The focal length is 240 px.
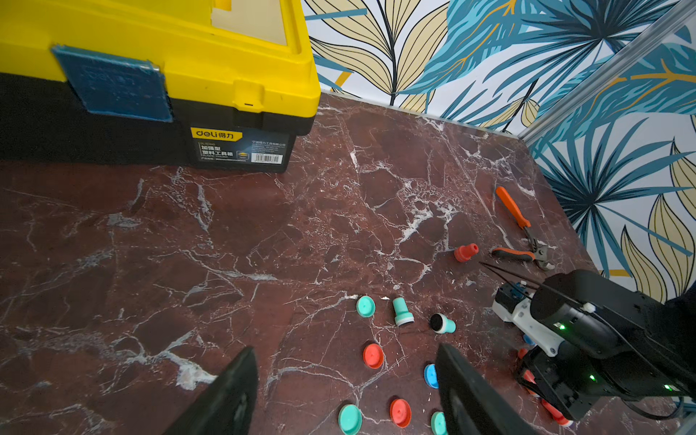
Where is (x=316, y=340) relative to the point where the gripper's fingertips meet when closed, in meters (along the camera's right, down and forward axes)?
(-0.039, 0.096, 0.211)

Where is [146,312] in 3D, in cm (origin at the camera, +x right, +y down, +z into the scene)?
(-21.2, 9.5, 25.6)

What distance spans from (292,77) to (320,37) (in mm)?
284

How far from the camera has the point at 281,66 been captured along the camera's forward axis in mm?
241

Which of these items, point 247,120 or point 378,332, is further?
point 378,332

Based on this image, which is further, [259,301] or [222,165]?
[222,165]

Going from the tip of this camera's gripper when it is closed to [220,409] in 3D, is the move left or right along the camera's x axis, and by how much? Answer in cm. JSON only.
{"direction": "left", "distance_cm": 3.6}

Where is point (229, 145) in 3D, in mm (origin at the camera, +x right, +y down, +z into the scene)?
(-151, -85, 311)

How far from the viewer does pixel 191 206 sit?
1.048 feet

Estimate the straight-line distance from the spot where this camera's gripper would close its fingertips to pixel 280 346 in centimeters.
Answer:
22.9

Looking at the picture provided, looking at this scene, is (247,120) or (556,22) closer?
(247,120)

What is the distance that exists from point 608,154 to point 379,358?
32.11 inches

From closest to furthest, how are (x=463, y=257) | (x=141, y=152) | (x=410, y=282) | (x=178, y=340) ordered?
(x=178, y=340) → (x=141, y=152) → (x=410, y=282) → (x=463, y=257)

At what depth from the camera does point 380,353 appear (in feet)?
1.07

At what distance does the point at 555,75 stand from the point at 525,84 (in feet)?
0.26

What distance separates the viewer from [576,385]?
11.34 inches

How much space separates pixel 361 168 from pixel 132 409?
0.41m

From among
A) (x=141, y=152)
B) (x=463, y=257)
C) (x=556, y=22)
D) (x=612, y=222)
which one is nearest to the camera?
(x=141, y=152)

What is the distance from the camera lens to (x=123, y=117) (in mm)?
242

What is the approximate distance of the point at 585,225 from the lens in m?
0.70

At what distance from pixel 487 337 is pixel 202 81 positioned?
1.671 feet

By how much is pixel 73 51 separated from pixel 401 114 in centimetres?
54.8

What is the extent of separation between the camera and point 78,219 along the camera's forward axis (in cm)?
26.9

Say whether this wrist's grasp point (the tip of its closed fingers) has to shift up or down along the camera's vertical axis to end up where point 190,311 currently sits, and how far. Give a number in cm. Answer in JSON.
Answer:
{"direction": "down", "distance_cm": 4.9}

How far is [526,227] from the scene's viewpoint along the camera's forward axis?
1.867 feet

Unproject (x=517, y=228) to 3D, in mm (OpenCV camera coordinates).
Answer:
(397, 28, 571)

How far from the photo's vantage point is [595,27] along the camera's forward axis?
0.56 meters
